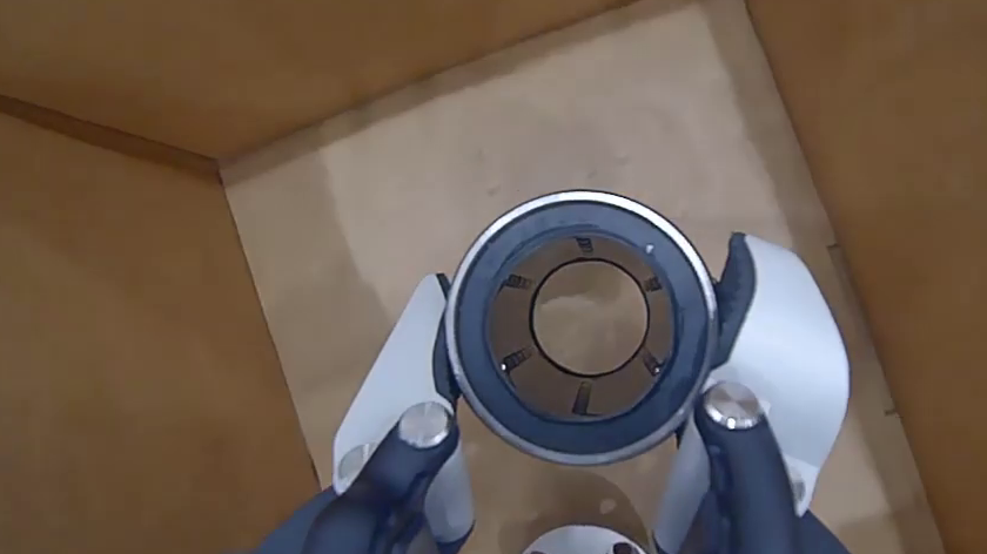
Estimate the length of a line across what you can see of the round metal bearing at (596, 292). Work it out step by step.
Physical span ≈ 5.2 cm
Edge pixels: (519, 448), (641, 205)
Apparent span = √((641 − 519)² + (448 − 205)²) = 272 px
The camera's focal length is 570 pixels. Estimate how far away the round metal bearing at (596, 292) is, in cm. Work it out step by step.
Distance from the camera = focal length × physical span / apparent span = 570 × 5.2 / 272 = 10.9 cm
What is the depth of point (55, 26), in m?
0.12
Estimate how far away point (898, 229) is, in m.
0.15
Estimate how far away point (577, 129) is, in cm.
21.0
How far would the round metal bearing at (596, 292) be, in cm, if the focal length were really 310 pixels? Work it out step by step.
Distance from the camera = focal length × physical span / apparent span = 310 × 5.2 / 272 = 5.9 cm
